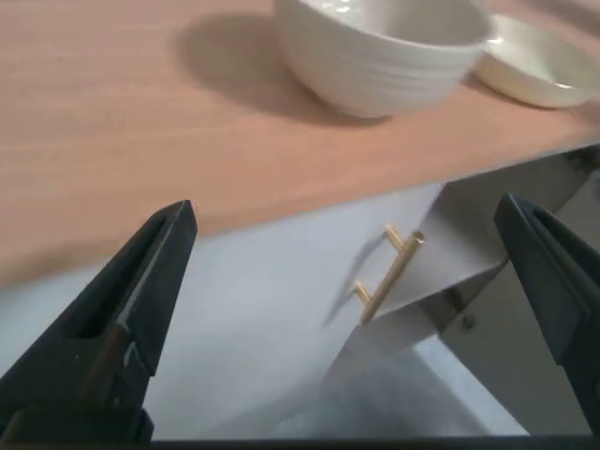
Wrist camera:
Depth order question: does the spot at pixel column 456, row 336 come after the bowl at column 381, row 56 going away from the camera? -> yep
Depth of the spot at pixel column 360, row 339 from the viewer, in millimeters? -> 870 mm
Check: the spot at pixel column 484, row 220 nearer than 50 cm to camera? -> nope
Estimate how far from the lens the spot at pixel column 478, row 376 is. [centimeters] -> 86.7 cm
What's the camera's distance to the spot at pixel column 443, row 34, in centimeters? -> 28.1 cm
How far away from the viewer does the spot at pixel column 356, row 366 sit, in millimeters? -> 831 mm
